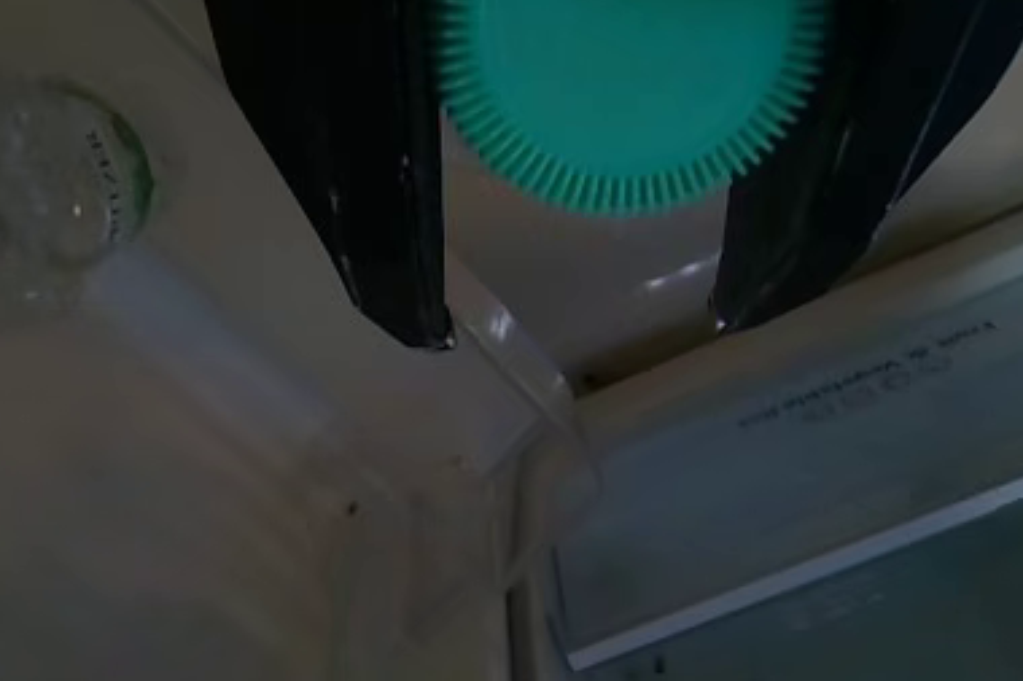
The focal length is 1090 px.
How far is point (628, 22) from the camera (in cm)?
7.2
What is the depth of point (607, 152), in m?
0.078
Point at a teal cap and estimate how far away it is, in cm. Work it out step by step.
Location: (631, 4)
Opposite edges: (437, 12), (835, 12)
Size in pixels = 835 − 437 = 398 px
True size ≈ 2.6 cm
Depth = focal length × true size / size in pixels = 1090 × 2.6 / 398 = 7.1 cm
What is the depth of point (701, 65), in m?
0.074
